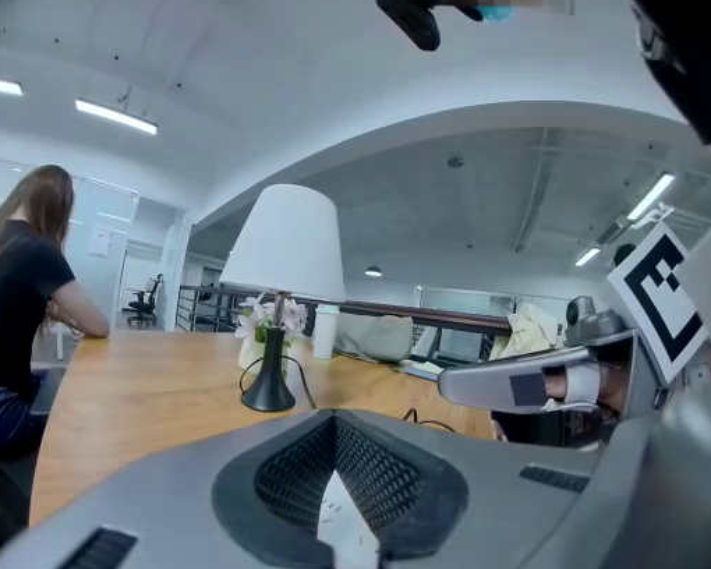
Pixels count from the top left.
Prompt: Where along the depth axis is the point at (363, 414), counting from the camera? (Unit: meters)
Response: about 0.093 m

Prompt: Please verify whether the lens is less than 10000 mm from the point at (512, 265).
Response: yes

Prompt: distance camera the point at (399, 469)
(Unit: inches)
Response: about 2.1 in

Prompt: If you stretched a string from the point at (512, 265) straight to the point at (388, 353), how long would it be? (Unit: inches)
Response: about 208.9 in

